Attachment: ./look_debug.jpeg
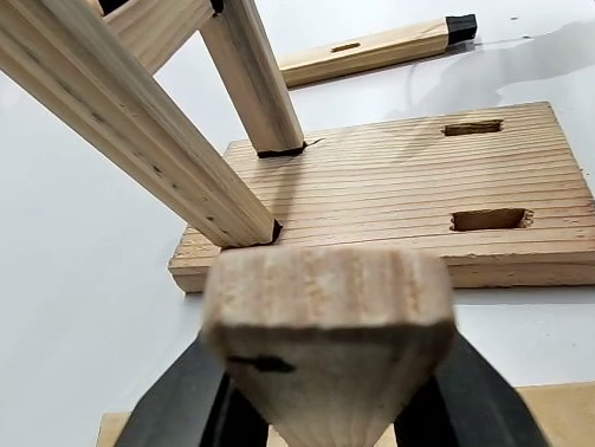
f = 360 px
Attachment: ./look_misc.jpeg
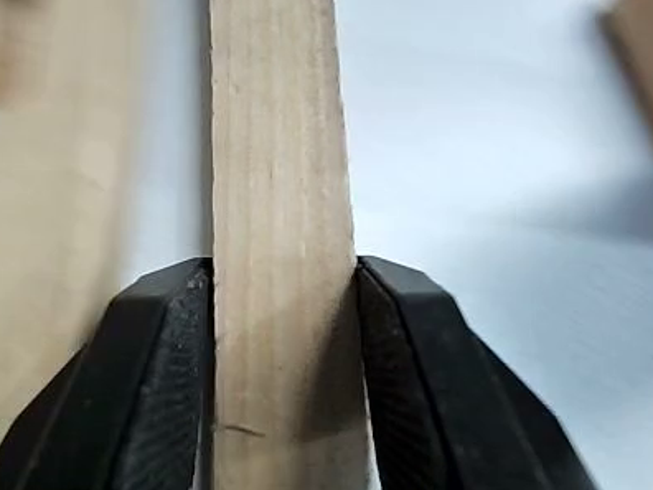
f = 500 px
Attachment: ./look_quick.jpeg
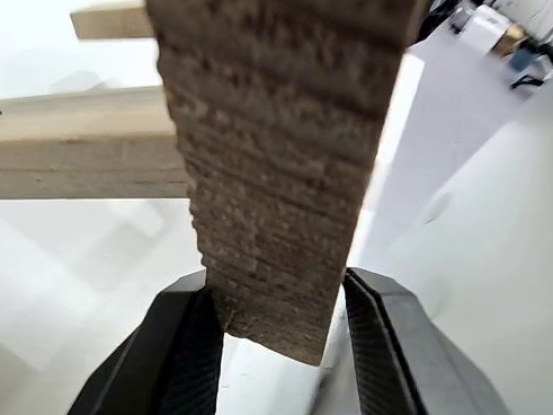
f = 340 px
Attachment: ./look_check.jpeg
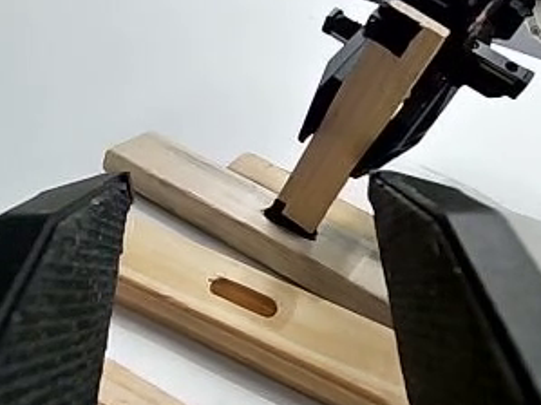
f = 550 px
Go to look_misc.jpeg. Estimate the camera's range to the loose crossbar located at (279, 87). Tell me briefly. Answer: Roughly 10.6 centimetres from the viewpoint.
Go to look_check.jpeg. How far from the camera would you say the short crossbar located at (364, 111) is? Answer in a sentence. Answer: It's about 24.9 centimetres away.
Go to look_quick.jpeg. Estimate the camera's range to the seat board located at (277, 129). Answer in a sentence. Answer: I'd say 5.6 centimetres.
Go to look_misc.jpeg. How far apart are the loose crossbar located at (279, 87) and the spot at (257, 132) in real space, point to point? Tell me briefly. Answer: About 1.3 centimetres, straight-line.
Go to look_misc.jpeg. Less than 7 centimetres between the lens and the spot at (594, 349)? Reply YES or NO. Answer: NO
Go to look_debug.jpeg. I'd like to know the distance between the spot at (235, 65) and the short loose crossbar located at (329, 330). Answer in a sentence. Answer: It's about 23.5 centimetres.
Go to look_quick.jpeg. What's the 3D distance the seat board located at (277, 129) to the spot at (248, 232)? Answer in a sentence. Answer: It comes to 2.1 centimetres.
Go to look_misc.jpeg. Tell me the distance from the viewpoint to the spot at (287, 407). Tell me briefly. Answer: Close to 8.6 centimetres.
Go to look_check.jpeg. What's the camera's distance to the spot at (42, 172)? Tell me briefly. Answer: Somewhere near 30.6 centimetres.
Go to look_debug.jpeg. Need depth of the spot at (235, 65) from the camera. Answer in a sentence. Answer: That's 24.5 centimetres.
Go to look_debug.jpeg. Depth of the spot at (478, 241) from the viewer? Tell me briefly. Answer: Maybe 17.4 centimetres.
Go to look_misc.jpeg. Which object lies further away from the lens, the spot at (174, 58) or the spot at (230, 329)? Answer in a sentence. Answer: The spot at (174, 58) is more distant.
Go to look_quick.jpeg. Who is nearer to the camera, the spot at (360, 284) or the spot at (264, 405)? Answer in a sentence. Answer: The spot at (360, 284) is closer.
